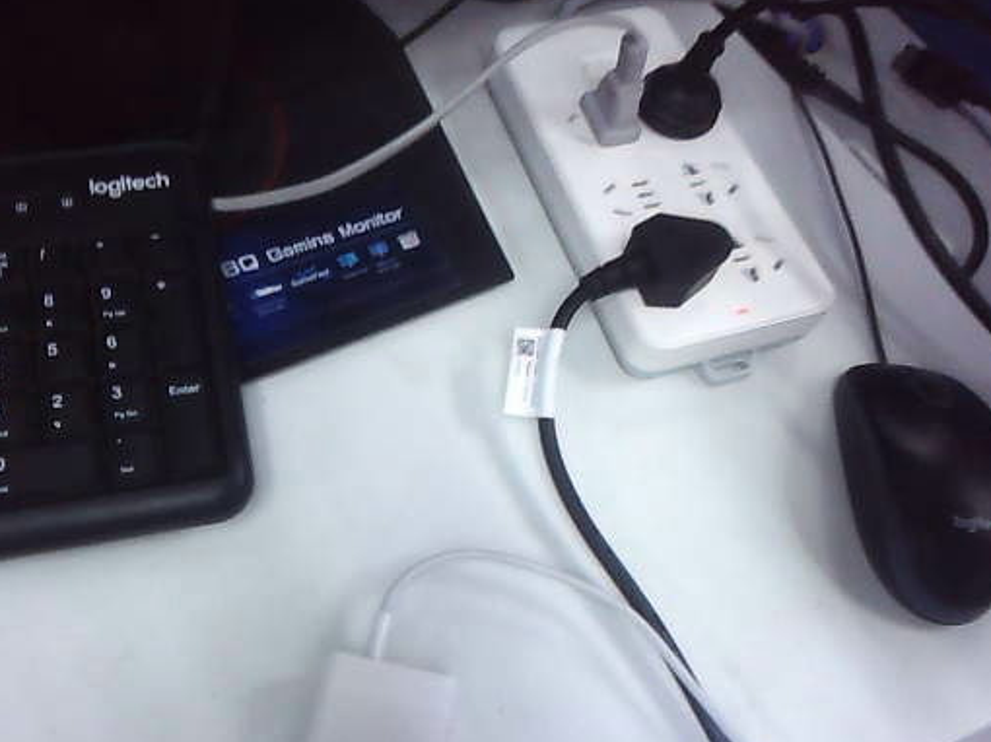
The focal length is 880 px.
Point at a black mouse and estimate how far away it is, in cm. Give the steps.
Location: (935, 496)
Endpoints: (917, 367), (954, 625)
Size in the image = √((954 − 917)² + (625 − 367)²) = 261 px
True size ≈ 10.6 cm
Distance = focal length × true size ÷ size in the image = 880 × 10.6 ÷ 261 = 35.7 cm
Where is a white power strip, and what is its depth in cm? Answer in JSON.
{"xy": [690, 202], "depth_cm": 38.3}
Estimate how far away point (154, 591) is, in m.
0.314
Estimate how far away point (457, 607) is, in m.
0.324
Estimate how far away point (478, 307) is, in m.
0.383
